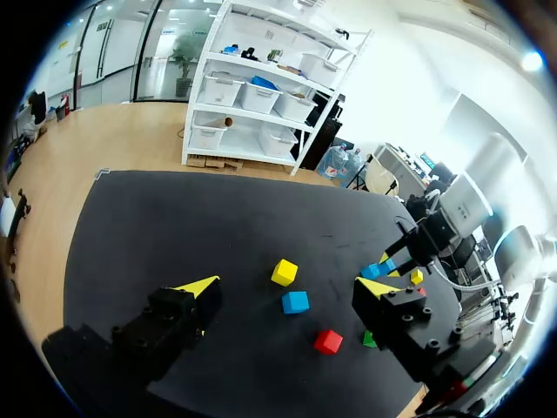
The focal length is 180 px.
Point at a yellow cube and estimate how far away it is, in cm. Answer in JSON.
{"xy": [283, 276], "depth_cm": 27.1}
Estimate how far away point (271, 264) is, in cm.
31.3
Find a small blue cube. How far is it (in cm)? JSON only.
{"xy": [294, 300], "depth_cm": 25.0}
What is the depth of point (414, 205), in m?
1.62
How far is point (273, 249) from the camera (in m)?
0.34
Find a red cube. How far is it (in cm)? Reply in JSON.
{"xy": [327, 343], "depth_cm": 21.8}
